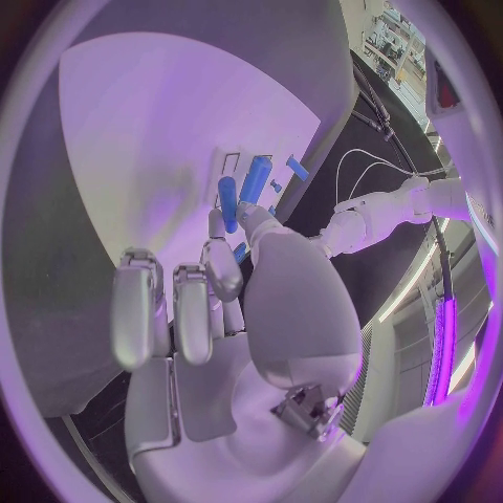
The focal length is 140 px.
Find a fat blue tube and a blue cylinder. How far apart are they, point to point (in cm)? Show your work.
Fat blue tube: pixel (261, 167), depth: about 14.0 cm
Blue cylinder: pixel (298, 168), depth: about 22.2 cm
Difference across the image: about 8.7 cm
Depth difference = 22.2 - 14.0 = 8.2 cm
Distance = sqrt(difference across the image^2 + depth difference^2) = sqrt(8.7^2 + 8.2^2) = 12.0 cm
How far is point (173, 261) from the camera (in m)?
0.17
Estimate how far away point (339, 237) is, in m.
0.31
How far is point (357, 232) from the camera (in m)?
0.28
